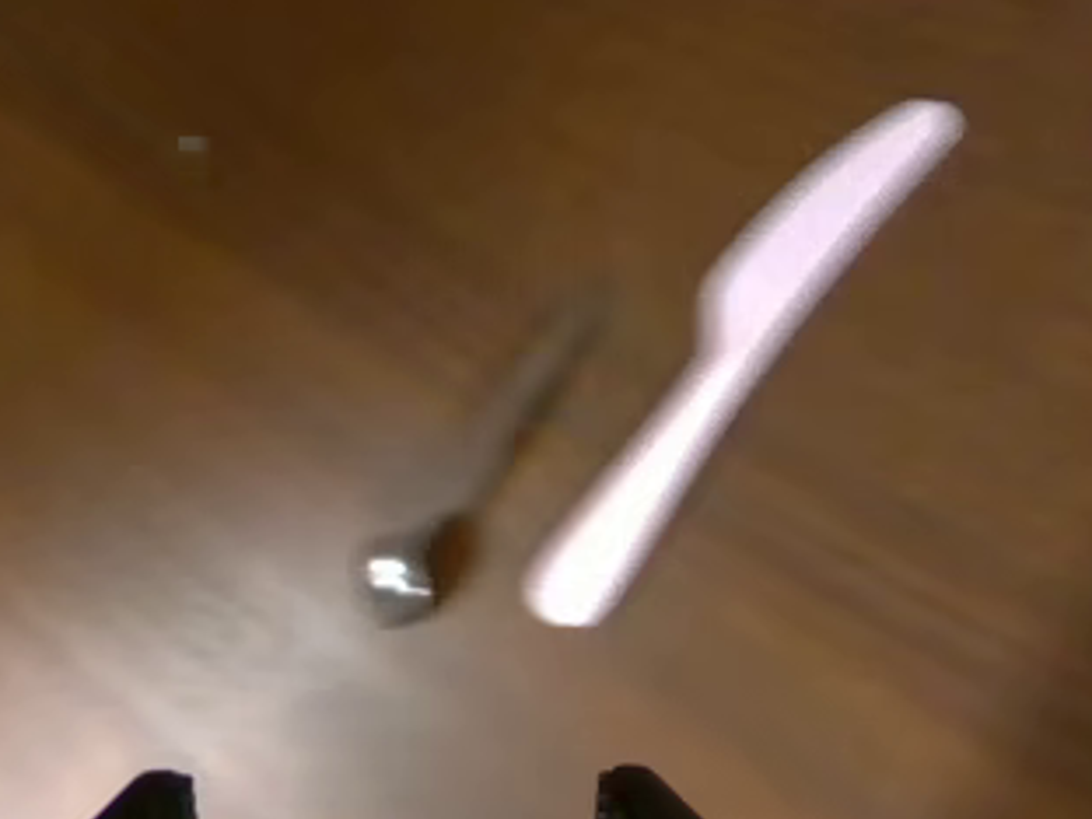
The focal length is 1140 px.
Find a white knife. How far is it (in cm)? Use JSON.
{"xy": [771, 278], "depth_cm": 30.3}
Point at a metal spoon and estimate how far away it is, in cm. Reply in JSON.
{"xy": [414, 561], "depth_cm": 37.2}
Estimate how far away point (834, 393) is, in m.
0.30
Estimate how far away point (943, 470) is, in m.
0.28
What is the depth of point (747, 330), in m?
0.31
